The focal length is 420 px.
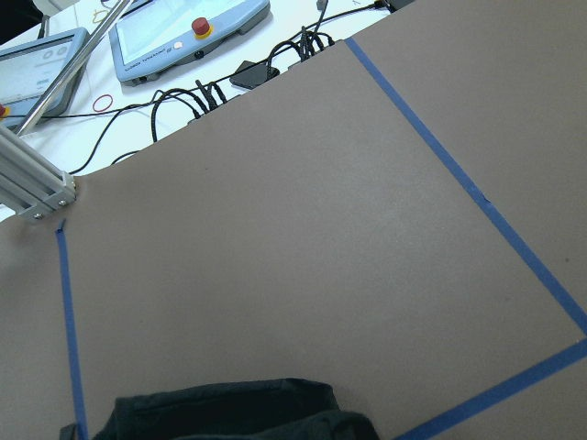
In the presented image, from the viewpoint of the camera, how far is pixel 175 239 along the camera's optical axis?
43.6cm

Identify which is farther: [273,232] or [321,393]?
[273,232]

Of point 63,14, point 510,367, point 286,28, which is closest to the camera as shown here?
point 510,367

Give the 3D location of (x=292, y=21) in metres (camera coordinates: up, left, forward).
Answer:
(0.337, 0.004, 0.724)

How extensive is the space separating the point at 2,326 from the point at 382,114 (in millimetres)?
458

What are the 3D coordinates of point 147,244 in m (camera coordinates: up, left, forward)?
(-0.027, 0.154, 0.444)

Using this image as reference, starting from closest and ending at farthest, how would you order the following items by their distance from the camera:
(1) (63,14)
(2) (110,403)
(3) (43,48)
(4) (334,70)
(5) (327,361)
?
(5) (327,361) → (2) (110,403) → (4) (334,70) → (3) (43,48) → (1) (63,14)

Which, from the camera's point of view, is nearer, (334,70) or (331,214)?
(331,214)

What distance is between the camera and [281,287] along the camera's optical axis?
1.241 feet

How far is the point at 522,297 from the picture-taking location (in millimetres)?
319

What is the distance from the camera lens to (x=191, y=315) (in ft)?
1.280

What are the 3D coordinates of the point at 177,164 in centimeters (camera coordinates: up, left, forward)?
(6.2, 13.5, 48.8)

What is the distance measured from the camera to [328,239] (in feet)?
1.272

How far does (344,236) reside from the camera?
15.17 inches

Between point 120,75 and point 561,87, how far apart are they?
2.192ft

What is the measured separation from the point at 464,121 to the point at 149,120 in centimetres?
51.0

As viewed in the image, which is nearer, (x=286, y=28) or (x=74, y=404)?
(x=74, y=404)

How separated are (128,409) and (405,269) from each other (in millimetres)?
260

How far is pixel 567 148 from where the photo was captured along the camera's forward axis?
0.365 meters

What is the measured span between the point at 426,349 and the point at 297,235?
0.151m

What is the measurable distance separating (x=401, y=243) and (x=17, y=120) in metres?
0.729

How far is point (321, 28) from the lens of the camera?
69.6 centimetres

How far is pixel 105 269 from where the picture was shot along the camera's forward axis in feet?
1.455
